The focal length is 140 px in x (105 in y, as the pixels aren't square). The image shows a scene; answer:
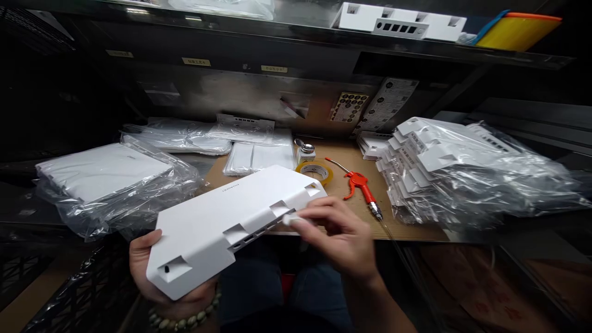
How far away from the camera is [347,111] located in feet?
1.79

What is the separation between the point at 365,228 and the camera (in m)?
0.16

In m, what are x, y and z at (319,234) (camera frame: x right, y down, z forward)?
(0.027, 0.093, 0.153)

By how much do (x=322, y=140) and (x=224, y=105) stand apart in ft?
1.66

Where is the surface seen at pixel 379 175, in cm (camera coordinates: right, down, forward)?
(30.2, 3.5, 50.7)

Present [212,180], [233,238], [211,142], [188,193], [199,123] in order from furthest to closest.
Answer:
[199,123], [211,142], [212,180], [188,193], [233,238]

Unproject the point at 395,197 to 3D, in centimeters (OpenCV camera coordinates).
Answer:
(28.5, 11.1, 40.4)

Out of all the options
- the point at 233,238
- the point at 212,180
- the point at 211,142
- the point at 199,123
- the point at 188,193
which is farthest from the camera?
the point at 199,123

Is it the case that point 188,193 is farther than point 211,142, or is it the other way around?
point 211,142

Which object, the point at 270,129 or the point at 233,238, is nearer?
the point at 233,238

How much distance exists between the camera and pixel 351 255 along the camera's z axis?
148 millimetres

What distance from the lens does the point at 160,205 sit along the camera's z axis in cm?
30.9

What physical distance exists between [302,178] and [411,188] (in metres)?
0.28

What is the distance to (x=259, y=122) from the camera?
58.7 centimetres

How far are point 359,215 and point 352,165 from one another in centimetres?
23.1

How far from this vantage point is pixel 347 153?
0.59 metres

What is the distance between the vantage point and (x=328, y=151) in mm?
591

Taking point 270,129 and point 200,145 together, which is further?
point 270,129

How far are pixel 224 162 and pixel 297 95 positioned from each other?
401 millimetres

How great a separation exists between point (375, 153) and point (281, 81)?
0.66 m

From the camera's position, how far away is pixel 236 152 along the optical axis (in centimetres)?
48.5

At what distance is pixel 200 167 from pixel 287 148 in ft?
1.00

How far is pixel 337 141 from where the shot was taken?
659mm
